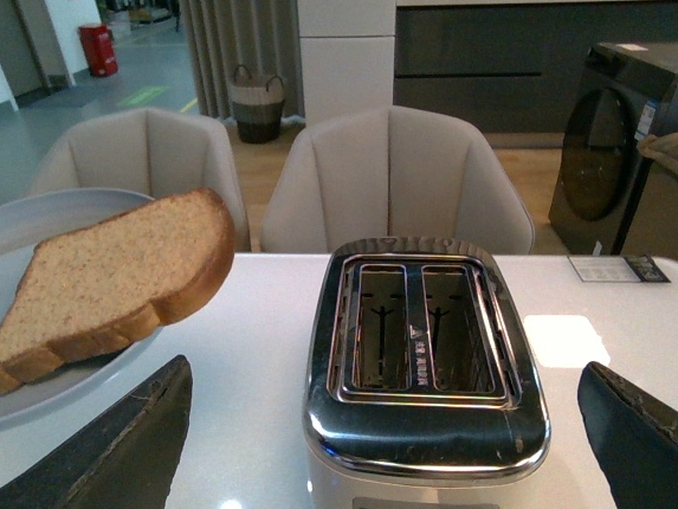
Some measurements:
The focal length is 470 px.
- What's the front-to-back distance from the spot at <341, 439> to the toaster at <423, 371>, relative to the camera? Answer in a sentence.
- How much farther the toaster at <423, 371> is than the spot at <341, 439> from the camera: 4.0 cm.
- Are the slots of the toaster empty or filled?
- Both slots of the toaster are empty.
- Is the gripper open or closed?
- The gripper is open, with its two dark fingers spread far apart.
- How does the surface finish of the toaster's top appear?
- The top of the toaster has a shiny, reflective metallic finish.
